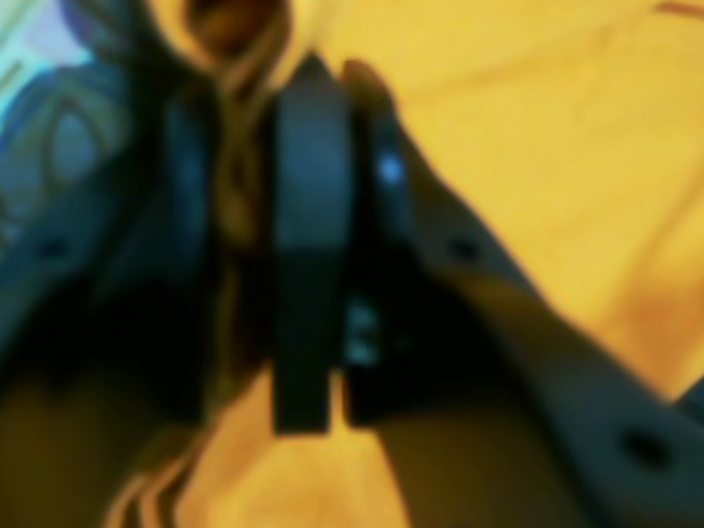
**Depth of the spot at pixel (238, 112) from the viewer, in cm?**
It's 10.2 centimetres away.

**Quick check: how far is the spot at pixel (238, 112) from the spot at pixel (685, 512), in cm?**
I'd say 6.4 centimetres.

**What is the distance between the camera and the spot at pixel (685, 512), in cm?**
Estimated at 6.2 centimetres.

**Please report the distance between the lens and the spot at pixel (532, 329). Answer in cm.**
Close to 7.7 centimetres.

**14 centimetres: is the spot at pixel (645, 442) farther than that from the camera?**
no

